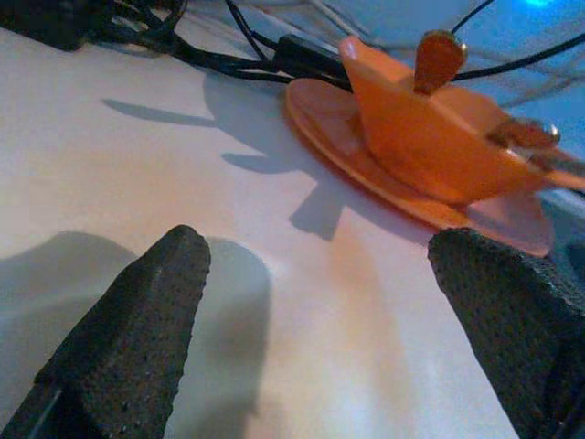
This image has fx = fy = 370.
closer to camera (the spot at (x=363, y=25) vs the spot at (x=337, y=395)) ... The spot at (x=337, y=395).
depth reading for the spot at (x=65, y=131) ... 14.7cm.
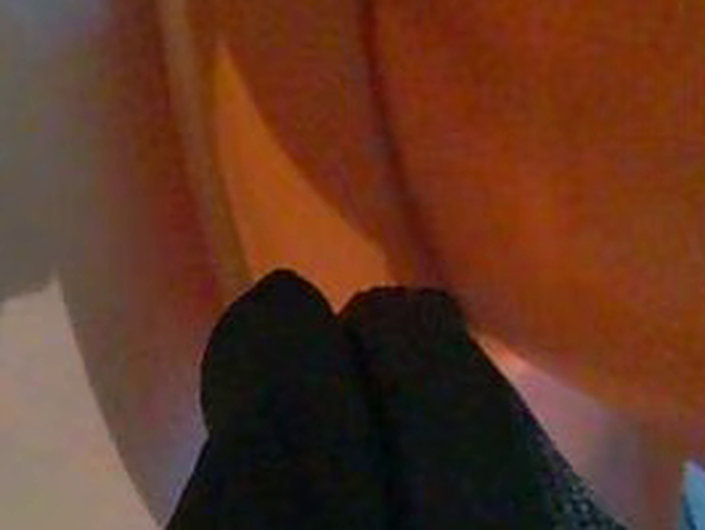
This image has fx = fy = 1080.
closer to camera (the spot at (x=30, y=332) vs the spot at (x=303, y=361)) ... The spot at (x=303, y=361).
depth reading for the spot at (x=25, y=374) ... 10.5cm.
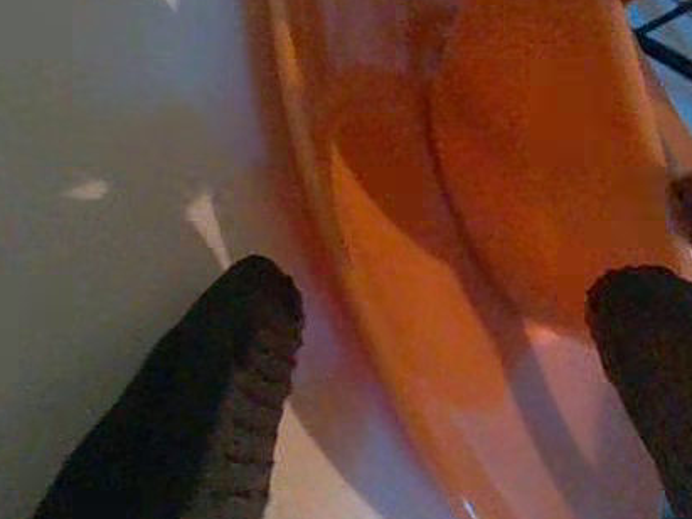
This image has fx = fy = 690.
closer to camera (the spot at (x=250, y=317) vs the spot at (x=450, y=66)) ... The spot at (x=250, y=317).
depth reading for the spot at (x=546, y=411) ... 17.1cm.
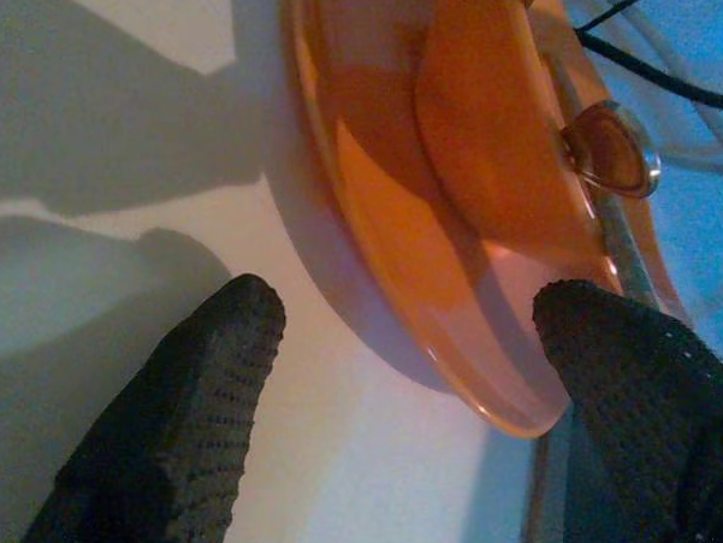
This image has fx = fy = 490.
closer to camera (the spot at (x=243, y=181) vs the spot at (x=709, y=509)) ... The spot at (x=709, y=509).
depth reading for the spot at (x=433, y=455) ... 14.9cm.
